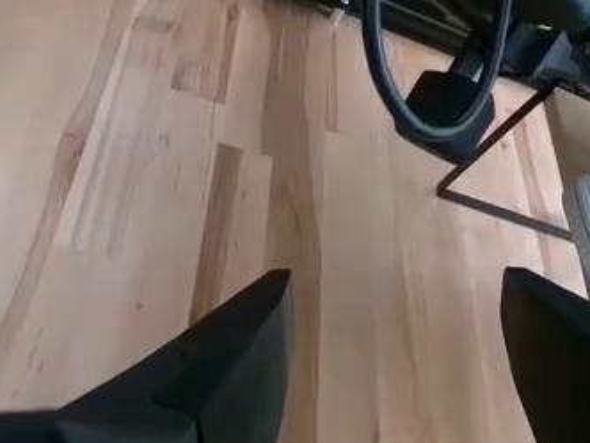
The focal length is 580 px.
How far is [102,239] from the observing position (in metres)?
0.37

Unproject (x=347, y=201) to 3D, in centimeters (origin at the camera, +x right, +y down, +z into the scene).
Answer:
(4.4, -1.6, 46.7)

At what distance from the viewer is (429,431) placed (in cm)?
38.9

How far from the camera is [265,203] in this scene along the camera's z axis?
43.5 cm

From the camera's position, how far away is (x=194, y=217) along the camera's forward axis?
40.7 cm

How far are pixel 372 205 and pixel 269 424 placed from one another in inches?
15.55

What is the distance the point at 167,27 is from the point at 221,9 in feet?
0.21

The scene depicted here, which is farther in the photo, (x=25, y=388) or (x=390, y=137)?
(x=390, y=137)

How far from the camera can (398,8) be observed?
0.63 meters

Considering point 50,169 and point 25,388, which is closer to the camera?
point 25,388

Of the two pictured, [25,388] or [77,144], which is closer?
[25,388]

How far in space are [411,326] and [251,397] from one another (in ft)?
1.20

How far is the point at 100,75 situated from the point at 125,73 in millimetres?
19

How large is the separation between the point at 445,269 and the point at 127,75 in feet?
0.97

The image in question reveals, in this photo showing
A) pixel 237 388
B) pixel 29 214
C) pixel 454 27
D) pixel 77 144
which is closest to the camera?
pixel 237 388

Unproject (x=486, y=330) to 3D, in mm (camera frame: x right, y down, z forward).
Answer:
(154, 87, 453)

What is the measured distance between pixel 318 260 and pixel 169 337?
0.12 m

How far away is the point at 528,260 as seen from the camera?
1.685ft

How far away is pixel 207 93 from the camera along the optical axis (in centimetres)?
47.1

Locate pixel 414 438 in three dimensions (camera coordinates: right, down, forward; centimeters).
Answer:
(8.0, 14.4, 38.2)

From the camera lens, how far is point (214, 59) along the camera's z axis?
1.620 ft

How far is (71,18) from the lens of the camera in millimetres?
457

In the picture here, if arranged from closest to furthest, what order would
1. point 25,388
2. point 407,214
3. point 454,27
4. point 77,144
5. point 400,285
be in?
1. point 25,388
2. point 77,144
3. point 400,285
4. point 407,214
5. point 454,27
